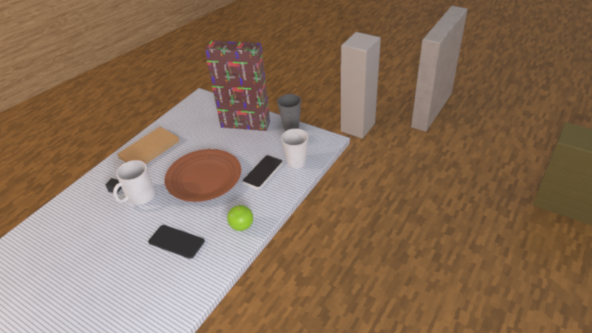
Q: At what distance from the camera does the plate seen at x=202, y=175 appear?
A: roughly 1.56 meters
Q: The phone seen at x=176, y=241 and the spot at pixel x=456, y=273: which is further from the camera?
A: the spot at pixel x=456, y=273
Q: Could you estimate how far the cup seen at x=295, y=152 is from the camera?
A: roughly 1.50 meters
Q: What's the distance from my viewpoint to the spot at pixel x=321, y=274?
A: roughly 2.19 meters
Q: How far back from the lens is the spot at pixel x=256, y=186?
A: roughly 1.50 meters
